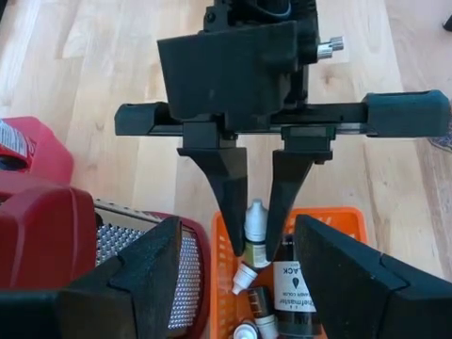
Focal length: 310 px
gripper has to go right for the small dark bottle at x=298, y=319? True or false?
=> true
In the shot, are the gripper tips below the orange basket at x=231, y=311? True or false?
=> false
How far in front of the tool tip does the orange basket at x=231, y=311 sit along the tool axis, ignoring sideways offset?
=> 10.2 centimeters
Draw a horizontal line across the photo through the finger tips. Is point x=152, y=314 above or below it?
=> below
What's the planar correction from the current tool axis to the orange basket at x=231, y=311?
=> 0.9 centimeters to the right, 13.9 centimeters down
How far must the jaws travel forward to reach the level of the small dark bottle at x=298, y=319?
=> 7.9 centimeters
